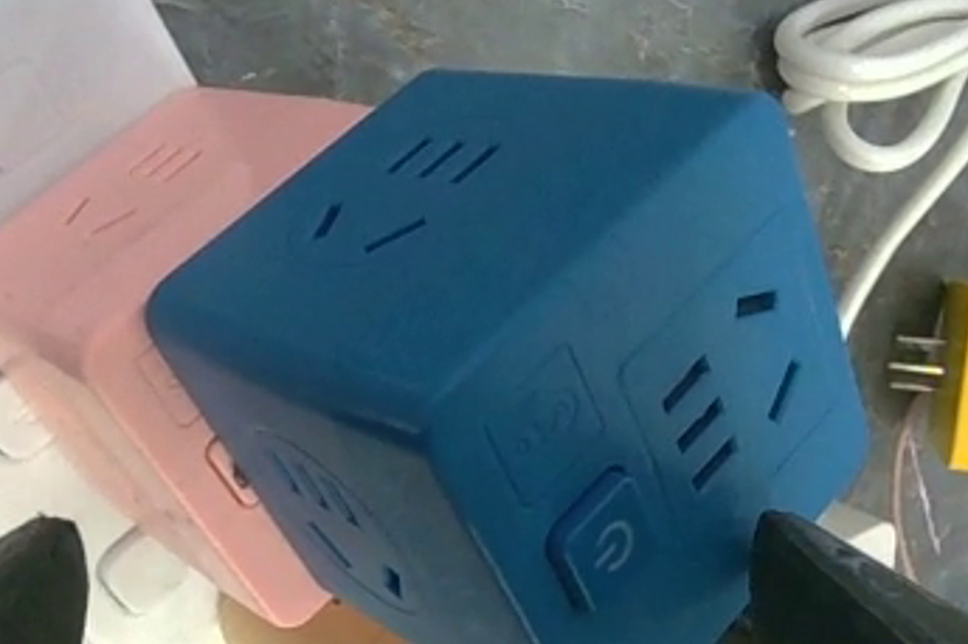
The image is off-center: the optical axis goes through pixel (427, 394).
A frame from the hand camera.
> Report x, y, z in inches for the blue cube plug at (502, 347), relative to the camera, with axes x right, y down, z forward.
(0.3, -0.2, 4.3)
